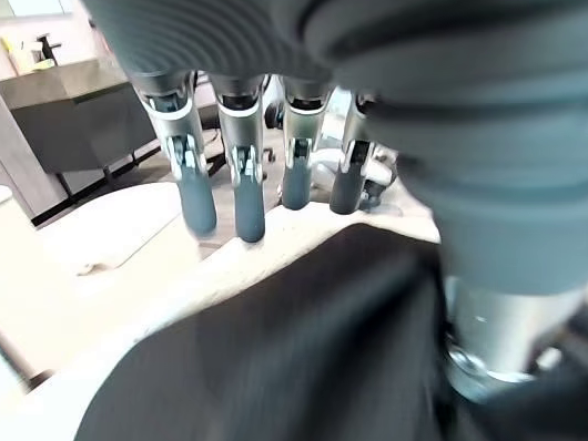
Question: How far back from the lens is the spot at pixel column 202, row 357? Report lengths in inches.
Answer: 4.6in

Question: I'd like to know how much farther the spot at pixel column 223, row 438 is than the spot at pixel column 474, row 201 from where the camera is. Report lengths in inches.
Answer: 1.3in

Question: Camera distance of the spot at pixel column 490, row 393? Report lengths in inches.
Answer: 4.1in

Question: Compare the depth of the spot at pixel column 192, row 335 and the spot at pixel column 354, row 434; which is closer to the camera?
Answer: the spot at pixel column 354, row 434

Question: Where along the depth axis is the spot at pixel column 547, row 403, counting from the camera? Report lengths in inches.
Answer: 4.0in

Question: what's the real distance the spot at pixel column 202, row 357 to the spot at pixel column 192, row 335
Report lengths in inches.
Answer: 0.4in

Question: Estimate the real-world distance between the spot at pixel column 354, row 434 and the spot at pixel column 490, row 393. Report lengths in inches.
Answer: 1.8in

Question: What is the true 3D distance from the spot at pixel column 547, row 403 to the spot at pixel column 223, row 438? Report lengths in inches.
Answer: 3.9in

